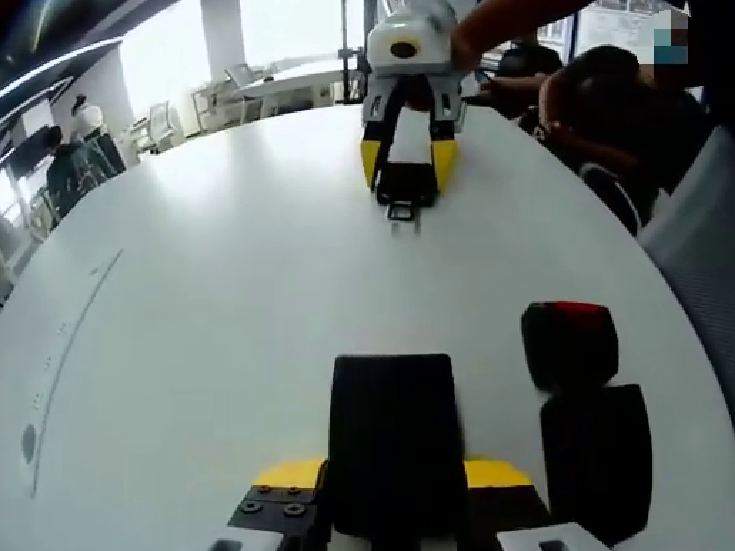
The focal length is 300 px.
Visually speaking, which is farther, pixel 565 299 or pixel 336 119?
pixel 336 119

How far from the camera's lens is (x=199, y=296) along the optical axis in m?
0.190

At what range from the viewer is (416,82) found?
26.9 centimetres

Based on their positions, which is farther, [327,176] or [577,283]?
[327,176]

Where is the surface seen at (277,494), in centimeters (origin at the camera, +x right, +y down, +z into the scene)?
(-2.9, 6.4, 7.0)

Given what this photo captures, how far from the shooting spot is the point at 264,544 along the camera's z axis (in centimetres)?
4.6

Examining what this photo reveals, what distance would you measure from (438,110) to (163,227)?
11.81 inches

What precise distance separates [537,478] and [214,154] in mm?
565

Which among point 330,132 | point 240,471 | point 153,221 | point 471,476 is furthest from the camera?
point 330,132

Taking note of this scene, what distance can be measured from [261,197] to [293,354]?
0.605 feet

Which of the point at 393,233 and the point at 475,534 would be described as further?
the point at 393,233

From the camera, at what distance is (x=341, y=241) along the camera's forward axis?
8.52 inches

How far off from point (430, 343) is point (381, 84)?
0.842ft

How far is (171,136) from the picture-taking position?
3.362m

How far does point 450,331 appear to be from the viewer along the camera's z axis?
157 millimetres

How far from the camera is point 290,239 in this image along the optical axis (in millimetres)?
224

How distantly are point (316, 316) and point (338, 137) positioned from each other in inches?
12.53

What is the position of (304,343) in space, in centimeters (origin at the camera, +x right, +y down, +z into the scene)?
(-3.4, 3.6, 15.8)

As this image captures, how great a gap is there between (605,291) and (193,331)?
28.5 cm

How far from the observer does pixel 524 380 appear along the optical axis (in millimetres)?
132

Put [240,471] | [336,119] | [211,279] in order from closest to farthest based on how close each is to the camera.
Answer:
[240,471] → [211,279] → [336,119]

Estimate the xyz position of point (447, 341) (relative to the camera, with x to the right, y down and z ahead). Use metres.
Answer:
(0.042, 0.035, 0.153)

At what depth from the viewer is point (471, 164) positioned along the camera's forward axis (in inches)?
12.09
